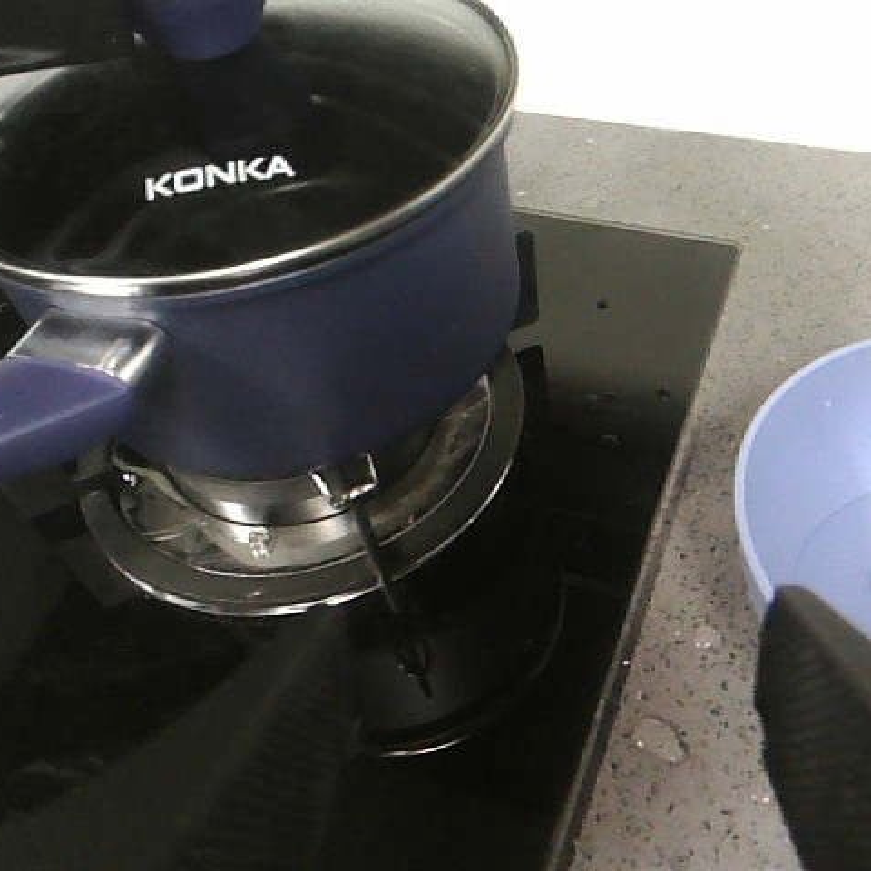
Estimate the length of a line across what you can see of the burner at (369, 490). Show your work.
Real size ≈ 15.0 cm
Edges: (107, 555), (512, 455)
Size in the image = √((512 − 107)² + (555 − 455)²) = 417 px
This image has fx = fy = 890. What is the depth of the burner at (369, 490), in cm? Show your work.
Depth = focal length × real size ÷ size in the image = 890 × 15.0 ÷ 417 = 32.0 cm
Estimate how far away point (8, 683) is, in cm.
29.9
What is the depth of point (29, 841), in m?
0.07
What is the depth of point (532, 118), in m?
0.54
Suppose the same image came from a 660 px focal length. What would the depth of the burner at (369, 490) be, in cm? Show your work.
Depth = focal length × real size ÷ size in the image = 660 × 15.0 ÷ 417 = 23.7 cm
